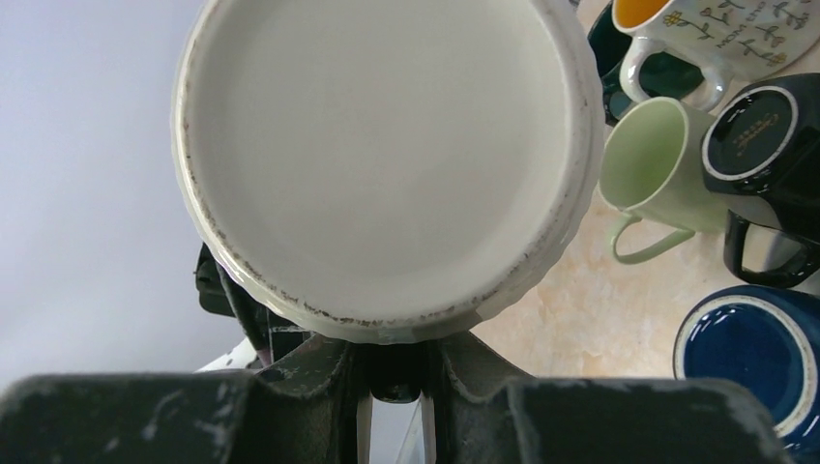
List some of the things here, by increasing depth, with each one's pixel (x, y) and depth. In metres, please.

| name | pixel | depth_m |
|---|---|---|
| black mug | [761, 154] | 0.192 |
| dark blue mug | [765, 340] | 0.196 |
| light green mug | [651, 168] | 0.349 |
| dark green mug | [662, 73] | 0.369 |

